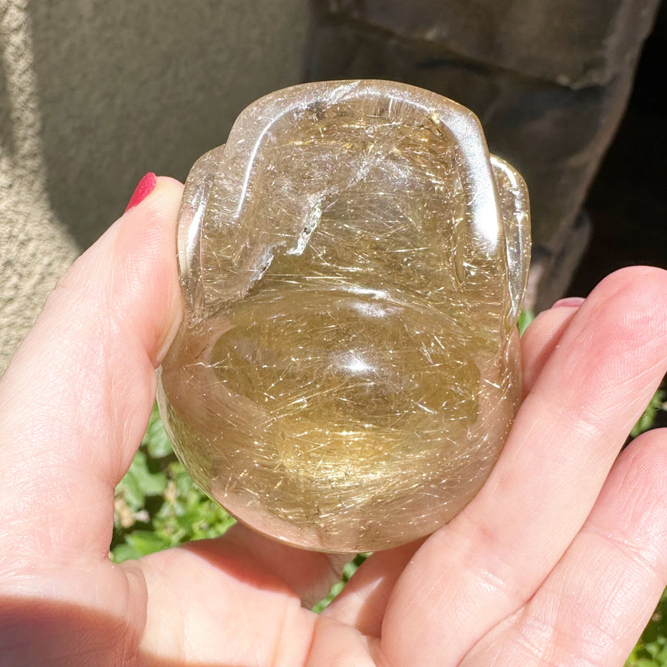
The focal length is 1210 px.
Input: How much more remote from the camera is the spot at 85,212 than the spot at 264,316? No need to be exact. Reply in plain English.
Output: by 0.08 m
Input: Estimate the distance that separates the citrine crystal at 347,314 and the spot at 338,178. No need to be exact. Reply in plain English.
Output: Roughly 0.02 m.
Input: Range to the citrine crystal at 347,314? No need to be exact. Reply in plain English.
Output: The depth is 0.16 m.
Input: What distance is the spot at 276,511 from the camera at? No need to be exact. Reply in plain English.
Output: That's 0.16 m.
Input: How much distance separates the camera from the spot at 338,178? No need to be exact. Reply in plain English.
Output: The camera is 0.16 m from the spot at 338,178.
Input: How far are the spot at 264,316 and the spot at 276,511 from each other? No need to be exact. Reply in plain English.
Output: My estimate is 0.03 m.
